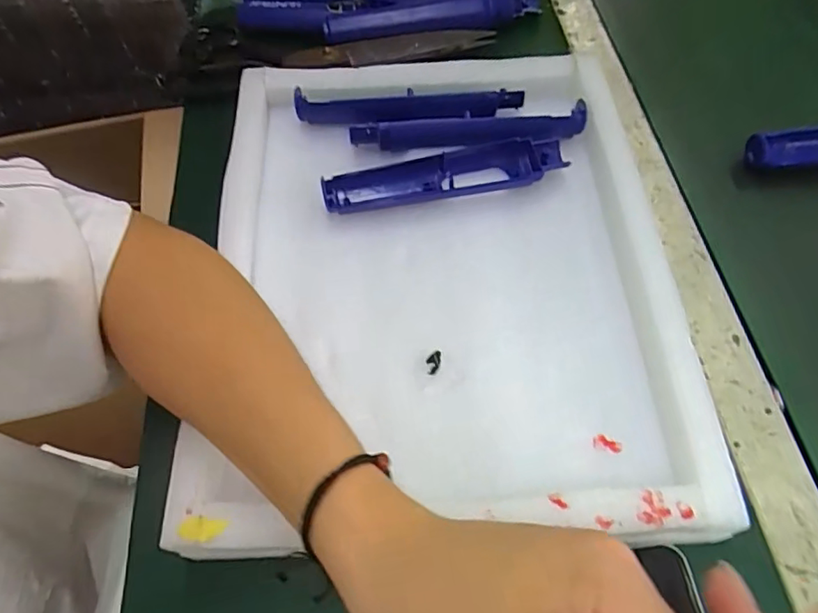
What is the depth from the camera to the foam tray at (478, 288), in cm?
35.9
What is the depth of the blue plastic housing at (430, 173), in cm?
38.7
